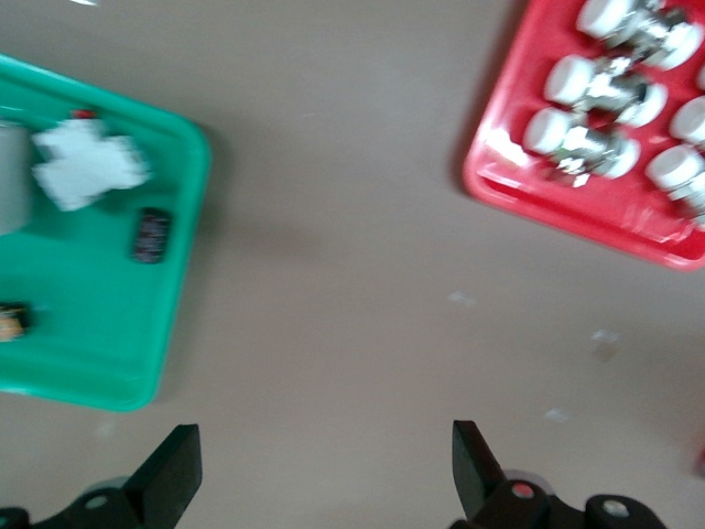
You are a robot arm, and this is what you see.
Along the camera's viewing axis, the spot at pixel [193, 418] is 52.6 cm out.
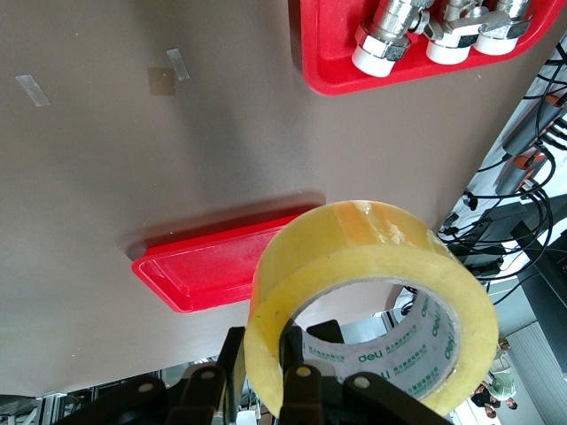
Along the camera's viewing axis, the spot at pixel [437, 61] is 34.2 cm out.
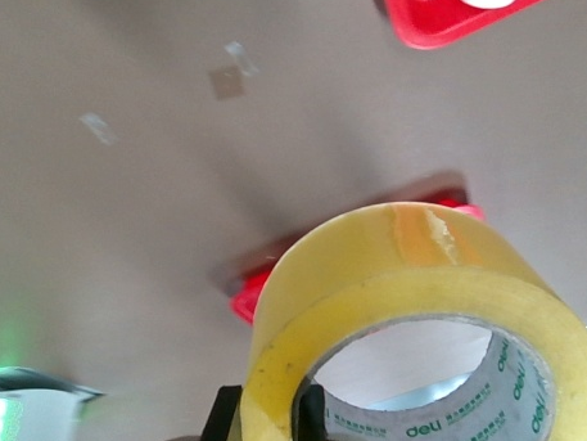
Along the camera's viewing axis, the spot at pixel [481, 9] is 37.5 cm out.
